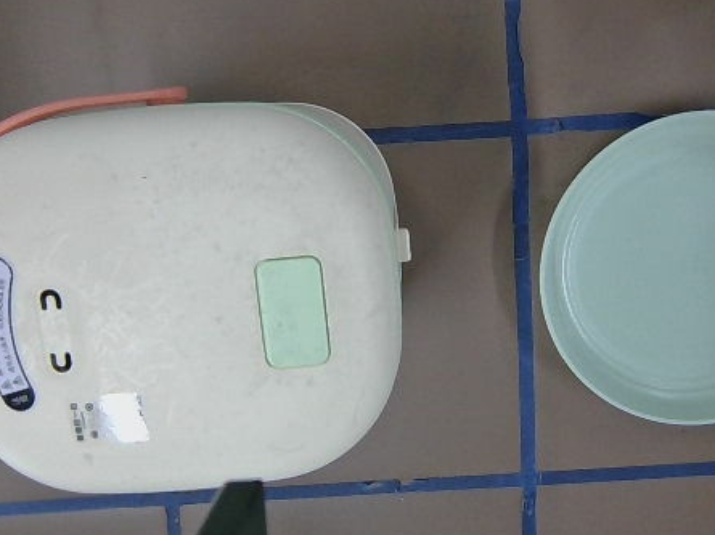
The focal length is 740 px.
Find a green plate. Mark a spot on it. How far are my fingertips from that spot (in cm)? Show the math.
Where the fingertips would meet: at (488, 496), depth ≈ 16.0 cm
Green plate: at (702, 262), depth ≈ 47.9 cm
Forward = object depth - fingertip depth = 47.9 - 16.0 = 31.9 cm
Right of the fingertips ≈ 16.0 cm
Down from the fingertips ≈ -3.0 cm
Distance = √(forward² + right² + down²) = √(31.9² + 16.0² + (-3.0)²) = 35.8 cm
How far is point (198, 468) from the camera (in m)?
0.311
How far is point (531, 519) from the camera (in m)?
0.517
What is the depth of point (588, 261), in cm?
47.3
